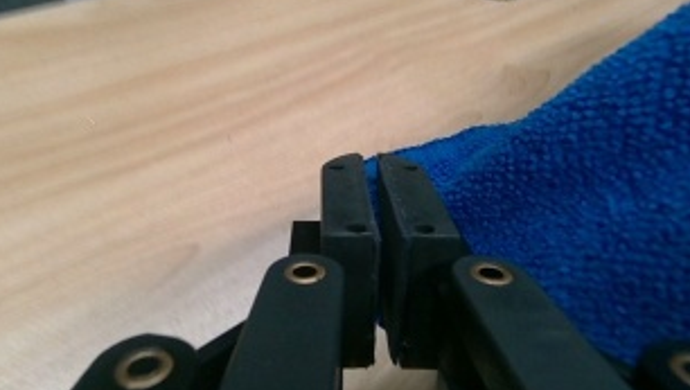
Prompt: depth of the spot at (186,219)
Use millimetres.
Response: 198 millimetres

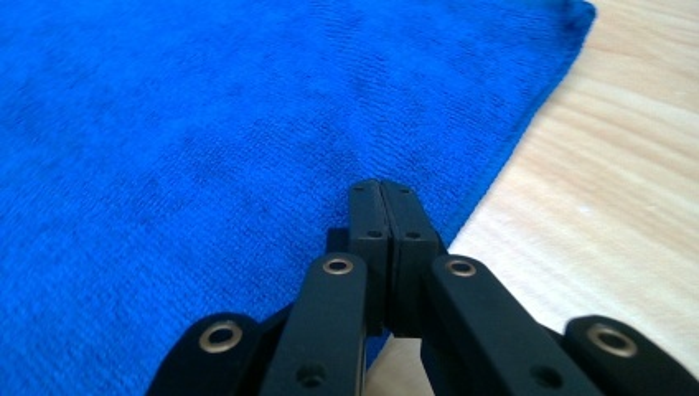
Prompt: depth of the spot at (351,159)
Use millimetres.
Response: 123 millimetres

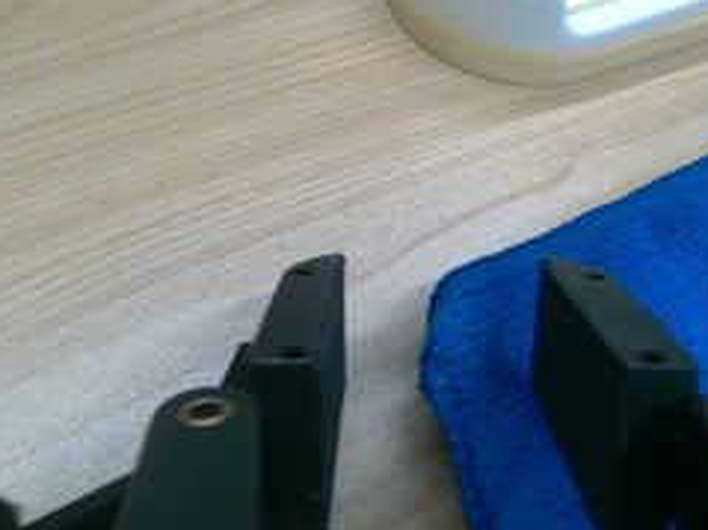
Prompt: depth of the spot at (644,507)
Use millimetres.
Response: 72 millimetres

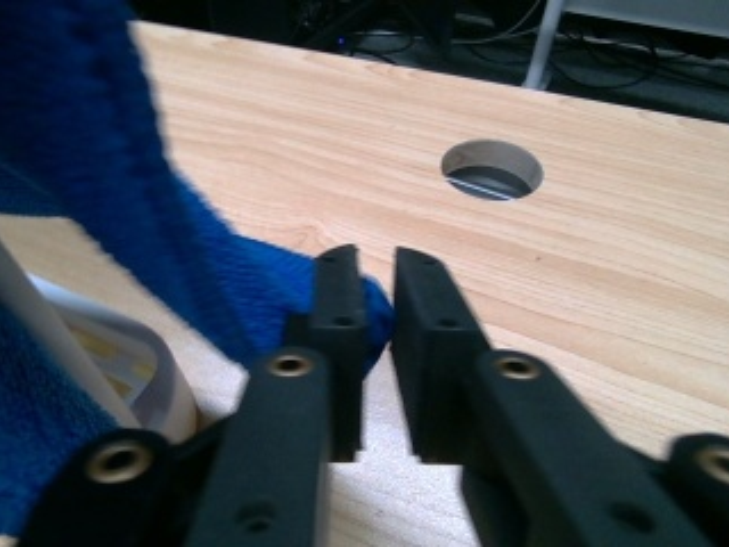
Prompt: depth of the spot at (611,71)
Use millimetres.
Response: 1578 millimetres

